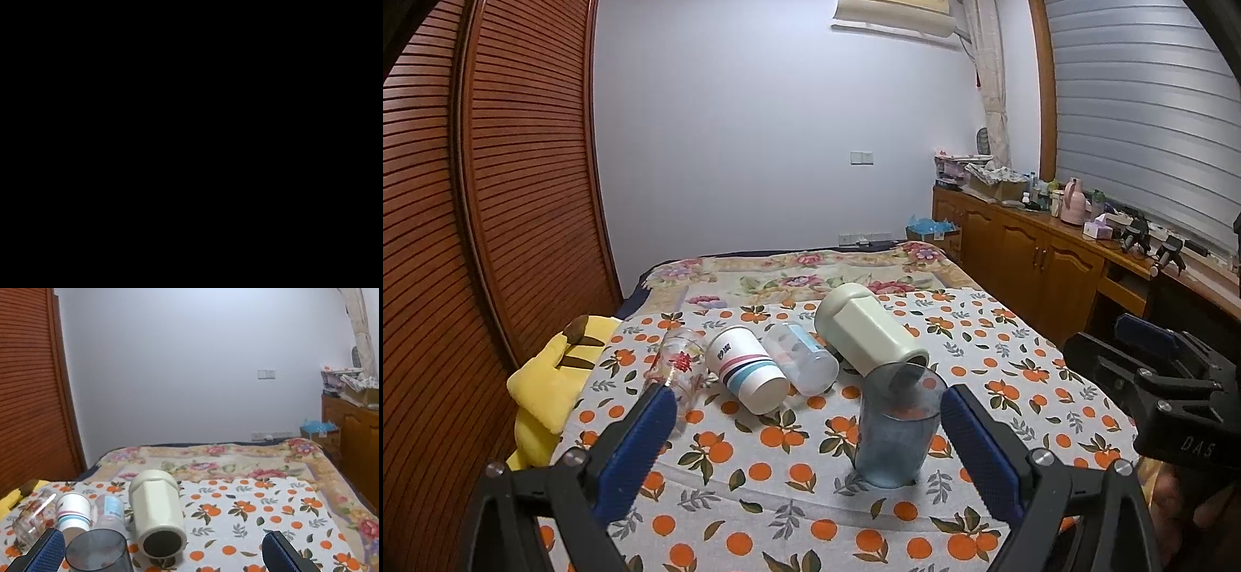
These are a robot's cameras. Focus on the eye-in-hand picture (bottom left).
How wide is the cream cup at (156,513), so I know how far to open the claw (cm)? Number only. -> 7.1
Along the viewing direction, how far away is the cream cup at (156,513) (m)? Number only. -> 0.325
